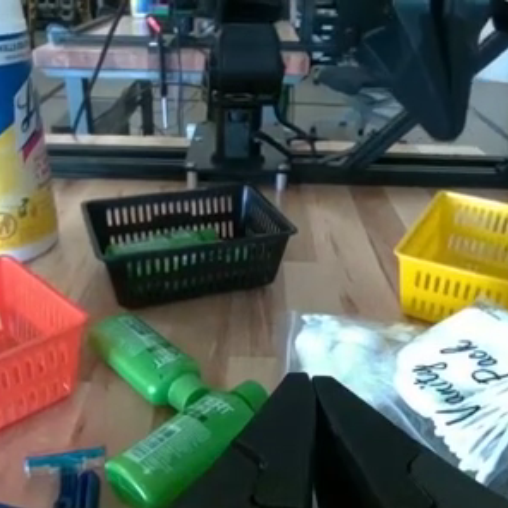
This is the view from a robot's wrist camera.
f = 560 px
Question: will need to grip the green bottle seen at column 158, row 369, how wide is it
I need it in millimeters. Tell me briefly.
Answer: Something like 36 mm.

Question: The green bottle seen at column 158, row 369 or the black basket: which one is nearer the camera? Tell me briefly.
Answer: Should be the green bottle.

